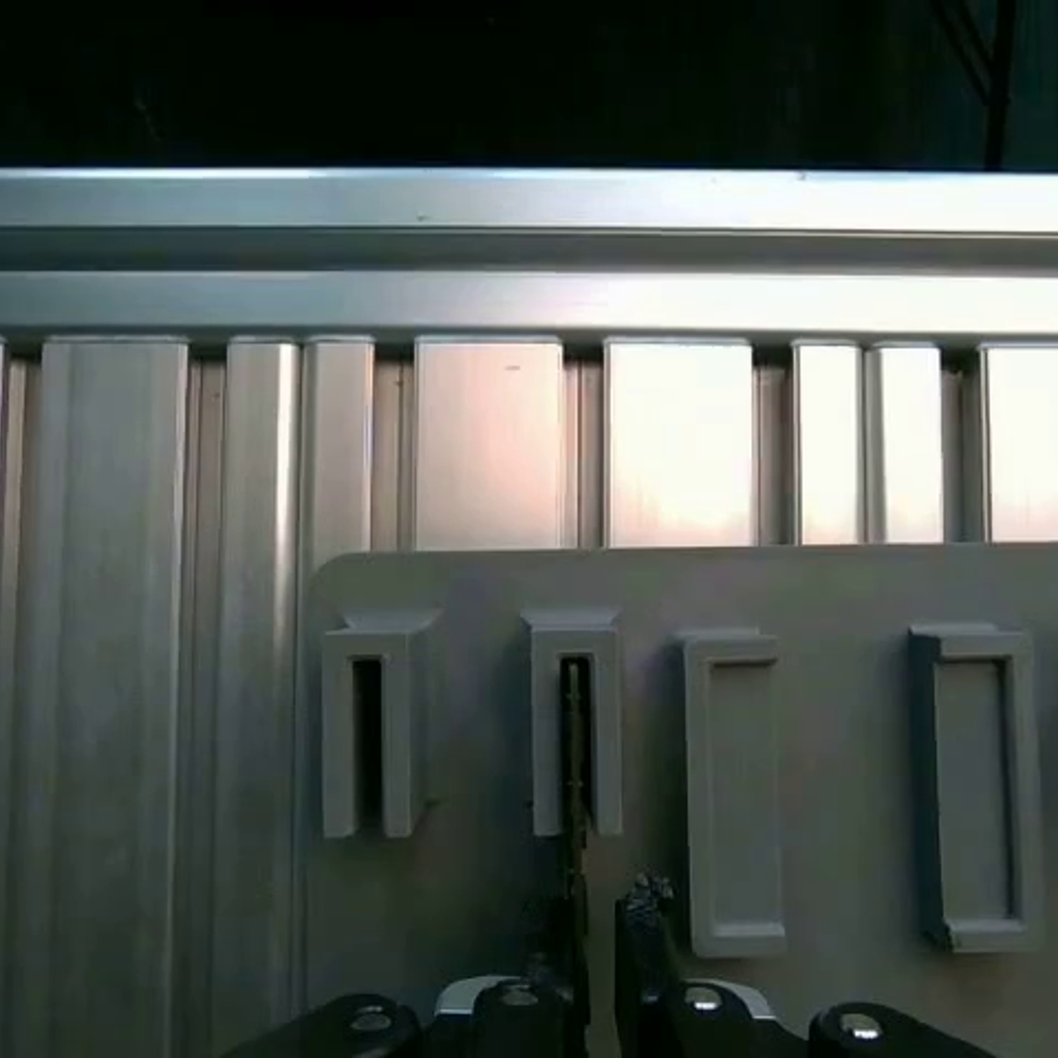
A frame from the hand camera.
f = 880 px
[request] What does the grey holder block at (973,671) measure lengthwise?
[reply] 6.1 cm
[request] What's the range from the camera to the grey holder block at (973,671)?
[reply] 16.5 cm
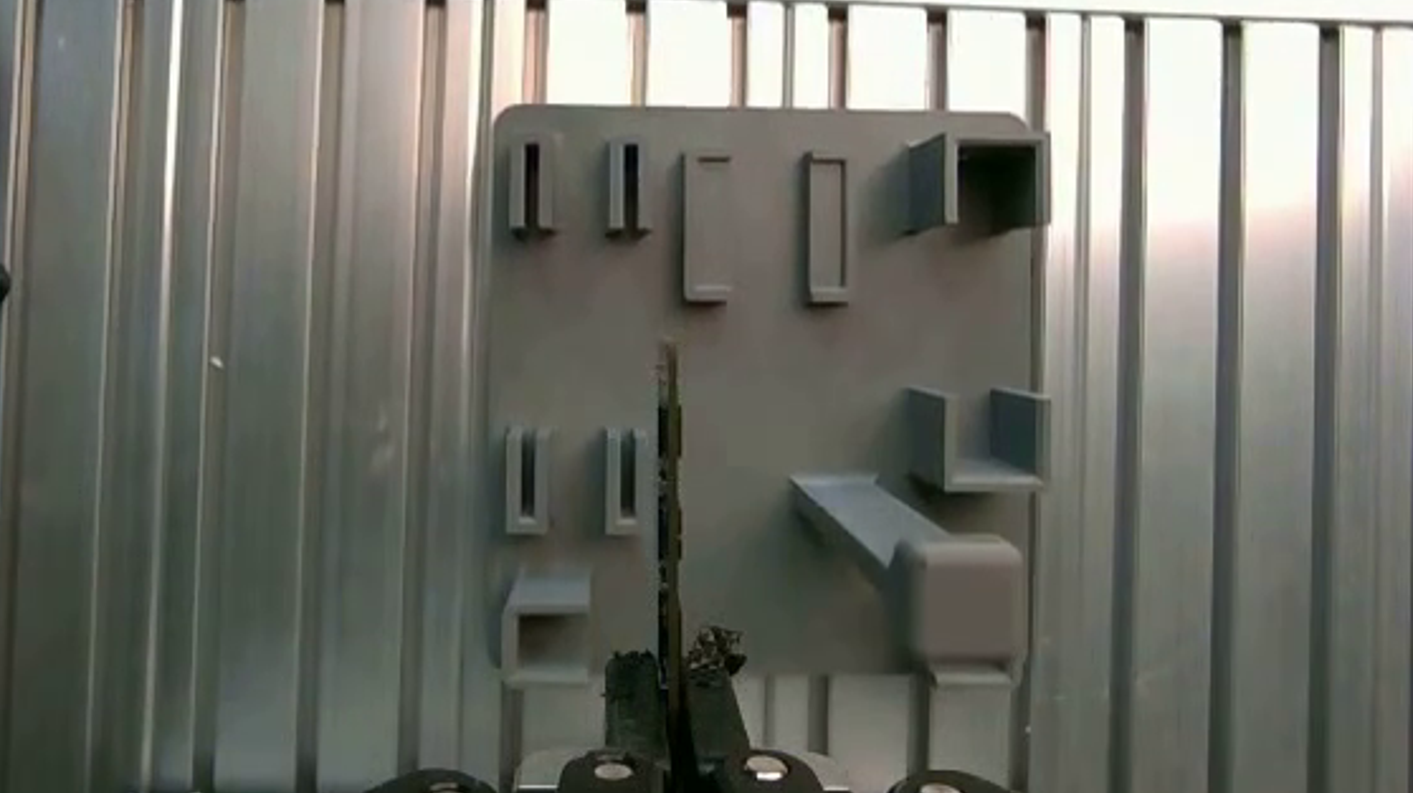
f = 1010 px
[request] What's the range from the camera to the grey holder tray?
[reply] 37.8 cm
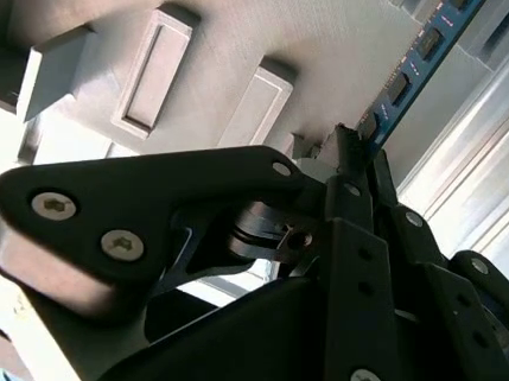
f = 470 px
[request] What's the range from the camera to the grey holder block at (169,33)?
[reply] 19.4 cm
